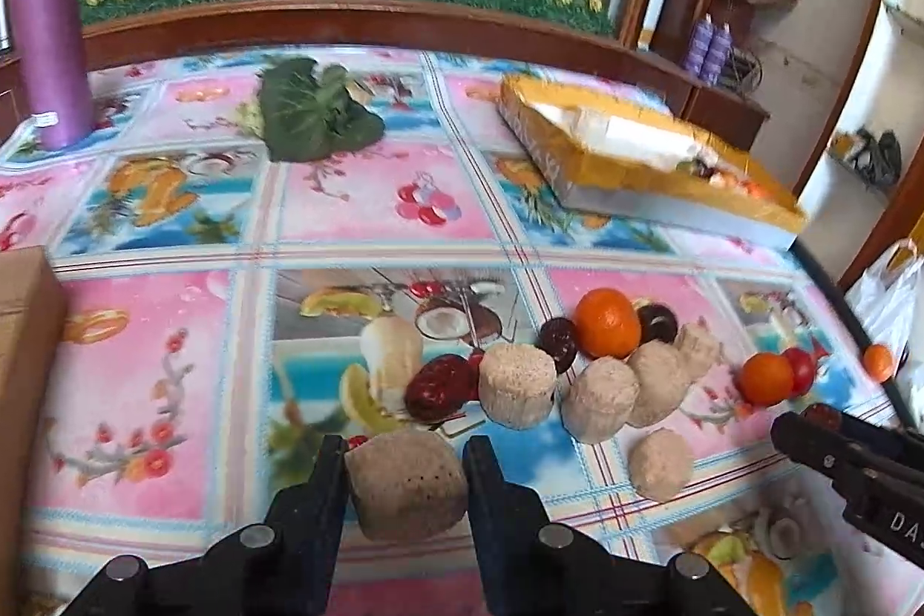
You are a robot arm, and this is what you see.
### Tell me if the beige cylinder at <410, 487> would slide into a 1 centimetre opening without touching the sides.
No.

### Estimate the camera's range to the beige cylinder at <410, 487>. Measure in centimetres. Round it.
10 centimetres.

